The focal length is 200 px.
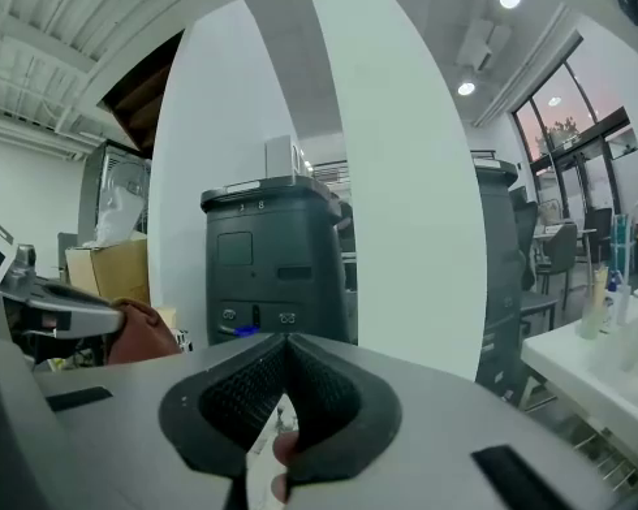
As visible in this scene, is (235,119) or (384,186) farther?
(235,119)

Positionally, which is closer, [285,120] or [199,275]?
[199,275]

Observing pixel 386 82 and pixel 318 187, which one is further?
pixel 318 187

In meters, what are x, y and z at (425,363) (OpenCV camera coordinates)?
(0.172, 0.173, 0.287)

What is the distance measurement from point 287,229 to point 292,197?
0.114 metres

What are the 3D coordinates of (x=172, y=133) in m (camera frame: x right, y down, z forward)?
(-0.671, -0.568, 0.662)

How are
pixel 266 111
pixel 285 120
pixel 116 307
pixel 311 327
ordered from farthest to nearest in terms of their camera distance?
pixel 285 120 → pixel 266 111 → pixel 311 327 → pixel 116 307

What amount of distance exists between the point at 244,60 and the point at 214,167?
1.333 metres

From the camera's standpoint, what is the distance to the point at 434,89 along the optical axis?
0.259m

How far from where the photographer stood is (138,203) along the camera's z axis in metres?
1.174

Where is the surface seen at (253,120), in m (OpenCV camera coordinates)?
(-0.570, -1.233, 1.492)

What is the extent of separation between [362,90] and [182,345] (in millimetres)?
564

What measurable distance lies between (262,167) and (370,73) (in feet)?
5.356

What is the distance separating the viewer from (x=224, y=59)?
38.38 inches

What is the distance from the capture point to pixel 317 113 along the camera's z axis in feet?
14.980

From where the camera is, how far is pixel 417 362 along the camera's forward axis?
28.9 cm

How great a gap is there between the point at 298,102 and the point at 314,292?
17.210 feet

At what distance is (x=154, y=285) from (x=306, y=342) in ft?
2.932

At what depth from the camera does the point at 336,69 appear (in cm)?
28.5

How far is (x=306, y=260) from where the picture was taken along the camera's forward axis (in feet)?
2.157

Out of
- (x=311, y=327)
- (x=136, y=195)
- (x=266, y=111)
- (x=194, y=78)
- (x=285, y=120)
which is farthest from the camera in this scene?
(x=285, y=120)

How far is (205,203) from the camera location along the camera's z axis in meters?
0.664

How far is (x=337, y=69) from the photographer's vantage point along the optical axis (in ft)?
0.932
